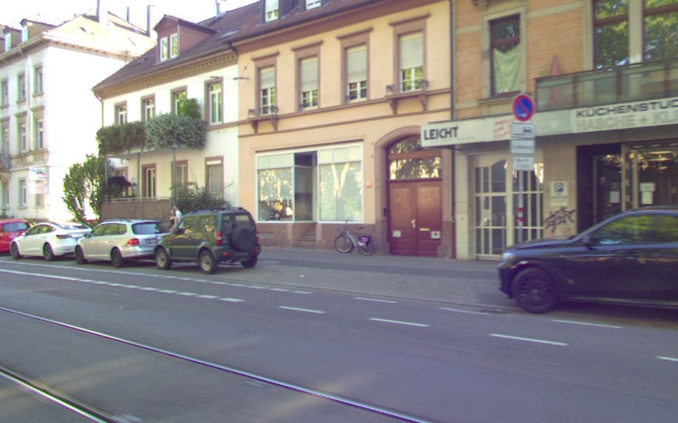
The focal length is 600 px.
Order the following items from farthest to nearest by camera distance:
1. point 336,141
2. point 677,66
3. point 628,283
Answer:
point 336,141
point 677,66
point 628,283

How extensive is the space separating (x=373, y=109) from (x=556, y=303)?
11.9 m

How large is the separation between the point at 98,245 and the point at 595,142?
15431 millimetres

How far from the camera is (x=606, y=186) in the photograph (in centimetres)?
1613

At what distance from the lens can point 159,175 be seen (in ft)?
96.1

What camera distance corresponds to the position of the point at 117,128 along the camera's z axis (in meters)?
32.3

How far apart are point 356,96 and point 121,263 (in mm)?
12095

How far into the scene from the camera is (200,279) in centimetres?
1620

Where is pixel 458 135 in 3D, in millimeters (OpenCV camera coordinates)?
(3242, -1987, 16080)

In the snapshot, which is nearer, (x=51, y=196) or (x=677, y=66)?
(x=677, y=66)

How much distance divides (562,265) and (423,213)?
9950 millimetres

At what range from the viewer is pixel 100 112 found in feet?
131

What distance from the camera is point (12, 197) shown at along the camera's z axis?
137 feet

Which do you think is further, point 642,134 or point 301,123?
point 301,123

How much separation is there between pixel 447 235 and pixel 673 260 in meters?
10.1

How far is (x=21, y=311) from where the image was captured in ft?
32.5

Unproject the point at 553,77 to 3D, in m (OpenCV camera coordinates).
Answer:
(5.39, -3.28, 14.91)

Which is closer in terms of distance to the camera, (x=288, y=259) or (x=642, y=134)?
(x=642, y=134)

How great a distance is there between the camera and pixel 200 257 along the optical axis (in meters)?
16.5

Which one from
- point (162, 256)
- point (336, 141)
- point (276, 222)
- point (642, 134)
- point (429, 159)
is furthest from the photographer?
point (276, 222)

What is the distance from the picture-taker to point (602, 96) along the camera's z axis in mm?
14108

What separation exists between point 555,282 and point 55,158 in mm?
35289

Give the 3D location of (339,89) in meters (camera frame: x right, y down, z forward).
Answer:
(0.04, -4.25, 21.48)
